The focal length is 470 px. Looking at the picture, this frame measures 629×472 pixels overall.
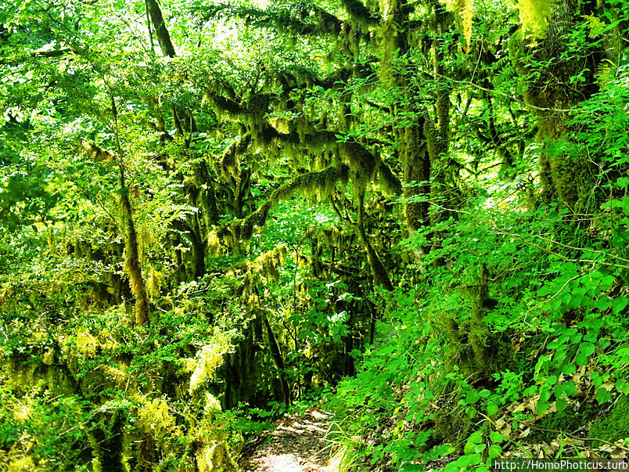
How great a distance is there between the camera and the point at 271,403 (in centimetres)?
934

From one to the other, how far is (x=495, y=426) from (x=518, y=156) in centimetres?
381

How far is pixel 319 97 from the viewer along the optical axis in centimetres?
592

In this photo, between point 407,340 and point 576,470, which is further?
point 407,340

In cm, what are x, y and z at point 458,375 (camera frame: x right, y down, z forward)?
(118, 115, 384)

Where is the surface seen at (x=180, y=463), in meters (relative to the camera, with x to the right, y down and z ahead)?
(-1.60, 2.72, 5.55)

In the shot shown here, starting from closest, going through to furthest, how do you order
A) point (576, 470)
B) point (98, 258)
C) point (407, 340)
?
point (576, 470)
point (407, 340)
point (98, 258)

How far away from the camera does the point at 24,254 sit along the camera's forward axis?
19.4 feet

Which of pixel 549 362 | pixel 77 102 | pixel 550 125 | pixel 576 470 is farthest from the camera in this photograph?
pixel 77 102

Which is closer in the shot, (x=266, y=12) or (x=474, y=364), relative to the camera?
(x=474, y=364)

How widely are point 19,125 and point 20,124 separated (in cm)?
126

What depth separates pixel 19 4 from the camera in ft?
23.0

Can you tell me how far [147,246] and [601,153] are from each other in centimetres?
540

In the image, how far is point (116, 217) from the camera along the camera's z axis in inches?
237

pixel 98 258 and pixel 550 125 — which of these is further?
pixel 98 258

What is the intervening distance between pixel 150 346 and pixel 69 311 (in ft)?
4.18

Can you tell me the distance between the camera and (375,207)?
8.84 m

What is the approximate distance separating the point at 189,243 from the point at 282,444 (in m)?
3.77

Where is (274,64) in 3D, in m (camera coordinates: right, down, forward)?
(-0.62, -2.68, 7.29)

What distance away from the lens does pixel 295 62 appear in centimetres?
740

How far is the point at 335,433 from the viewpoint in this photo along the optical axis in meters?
5.70

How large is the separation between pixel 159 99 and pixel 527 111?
18.1ft

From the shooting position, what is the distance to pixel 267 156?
7187 mm
